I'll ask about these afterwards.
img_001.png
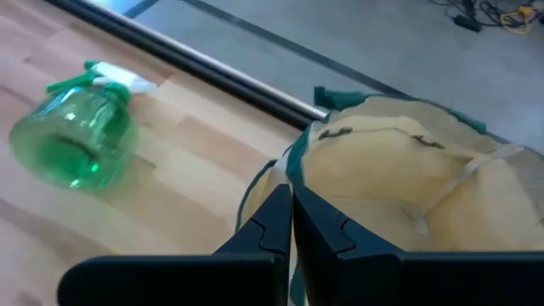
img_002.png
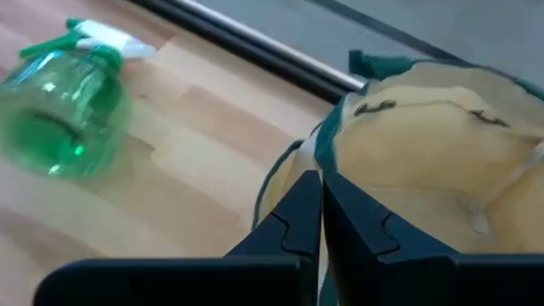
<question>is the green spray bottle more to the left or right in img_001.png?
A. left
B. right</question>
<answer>A</answer>
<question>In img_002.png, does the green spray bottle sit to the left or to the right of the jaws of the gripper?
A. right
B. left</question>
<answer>B</answer>
